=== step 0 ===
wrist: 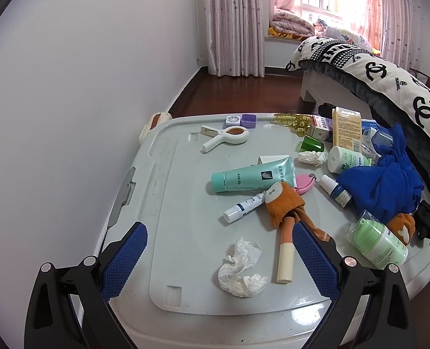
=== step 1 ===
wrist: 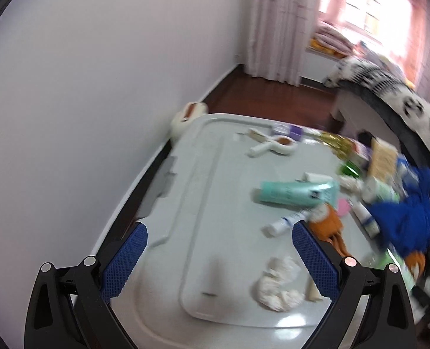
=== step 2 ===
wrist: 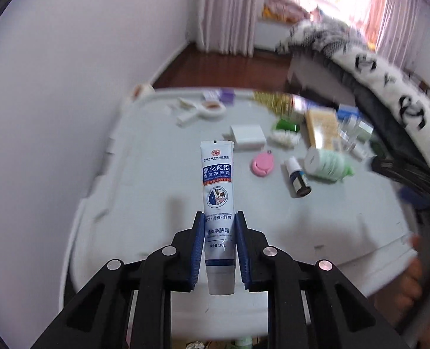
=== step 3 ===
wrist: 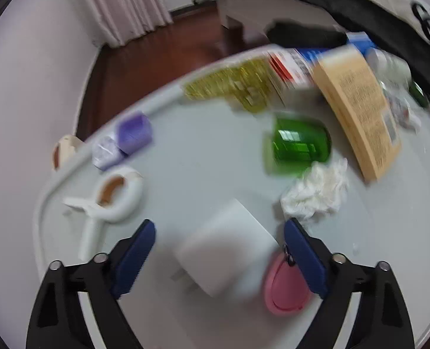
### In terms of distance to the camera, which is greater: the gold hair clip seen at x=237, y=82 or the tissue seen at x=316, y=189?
The gold hair clip

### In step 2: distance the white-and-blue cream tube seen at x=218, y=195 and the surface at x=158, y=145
Around 21.3 cm

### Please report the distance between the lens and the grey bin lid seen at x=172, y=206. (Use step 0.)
Around 25.1 cm

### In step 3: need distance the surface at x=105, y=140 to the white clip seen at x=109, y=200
Around 6.3 cm

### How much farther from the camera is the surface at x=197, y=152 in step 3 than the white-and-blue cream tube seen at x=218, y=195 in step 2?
3.2 cm

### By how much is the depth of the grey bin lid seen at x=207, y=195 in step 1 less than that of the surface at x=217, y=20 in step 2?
97.8 cm

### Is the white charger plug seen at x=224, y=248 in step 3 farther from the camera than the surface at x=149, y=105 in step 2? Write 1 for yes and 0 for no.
0

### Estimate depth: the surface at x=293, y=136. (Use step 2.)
Around 31.5 cm

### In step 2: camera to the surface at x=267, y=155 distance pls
Around 28.7 cm

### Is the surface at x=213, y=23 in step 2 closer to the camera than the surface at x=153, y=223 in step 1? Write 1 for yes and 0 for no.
0

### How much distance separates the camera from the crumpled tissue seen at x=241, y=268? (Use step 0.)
Around 18.4 cm

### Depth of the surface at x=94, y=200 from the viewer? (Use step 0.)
Around 48.4 cm

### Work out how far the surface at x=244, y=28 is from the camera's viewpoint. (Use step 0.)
Around 127.4 cm

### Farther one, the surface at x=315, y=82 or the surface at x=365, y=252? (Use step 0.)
The surface at x=315, y=82

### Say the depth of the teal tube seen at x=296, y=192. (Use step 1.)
Around 22.6 cm

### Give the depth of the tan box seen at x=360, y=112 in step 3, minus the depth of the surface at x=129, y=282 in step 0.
-7.2 cm

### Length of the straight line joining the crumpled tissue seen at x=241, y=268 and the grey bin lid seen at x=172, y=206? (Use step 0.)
Around 12.8 cm

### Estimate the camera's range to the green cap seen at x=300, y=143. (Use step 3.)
Around 10.9 cm

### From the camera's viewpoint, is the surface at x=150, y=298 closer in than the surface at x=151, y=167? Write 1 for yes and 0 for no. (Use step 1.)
1

